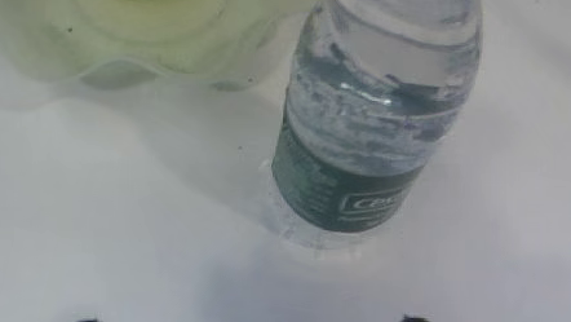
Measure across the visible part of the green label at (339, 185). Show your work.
Physical size ≈ 5.5 cm
Edge pixels: (274, 159), (397, 209)
Apparent size = √((397 - 274)² + (209 - 159)²) = 133 px
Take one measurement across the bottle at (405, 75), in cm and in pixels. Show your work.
Physical size ≈ 5.6 cm
Edge pixels: (296, 51), (469, 90)
Apparent size = √((469 - 296)² + (90 - 51)²) = 177 px
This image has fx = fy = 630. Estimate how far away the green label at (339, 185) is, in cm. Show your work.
Distance = focal length × physical size / apparent size = 630 × 5.5 / 133 = 26.1 cm
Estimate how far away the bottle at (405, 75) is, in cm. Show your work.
Distance = focal length × physical size / apparent size = 630 × 5.6 / 177 = 19.9 cm
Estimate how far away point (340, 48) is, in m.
0.19
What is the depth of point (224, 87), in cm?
34.1
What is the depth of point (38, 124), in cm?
32.6
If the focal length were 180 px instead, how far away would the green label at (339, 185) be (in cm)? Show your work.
Distance = focal length × physical size / apparent size = 180 × 5.5 / 133 = 7.4 cm
